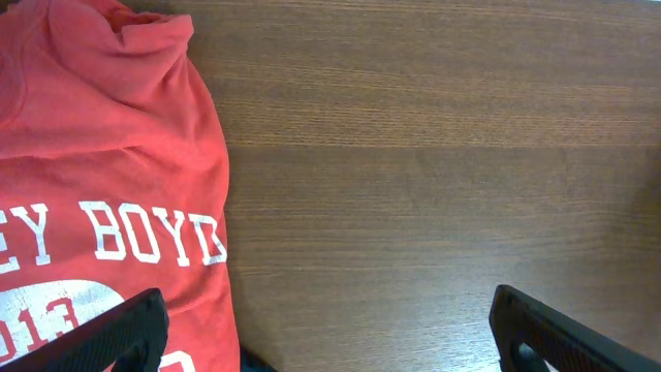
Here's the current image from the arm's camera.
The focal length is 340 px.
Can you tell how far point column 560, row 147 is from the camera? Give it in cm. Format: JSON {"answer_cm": 31.5}
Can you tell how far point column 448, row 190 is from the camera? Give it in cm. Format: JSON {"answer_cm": 29.6}
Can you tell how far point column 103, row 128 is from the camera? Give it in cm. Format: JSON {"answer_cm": 21.0}
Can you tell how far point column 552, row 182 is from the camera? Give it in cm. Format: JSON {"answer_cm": 31.3}
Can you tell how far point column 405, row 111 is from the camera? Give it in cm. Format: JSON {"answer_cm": 29.2}
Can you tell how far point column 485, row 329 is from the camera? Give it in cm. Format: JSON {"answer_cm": 29.8}
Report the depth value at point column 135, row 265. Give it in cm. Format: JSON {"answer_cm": 22.6}
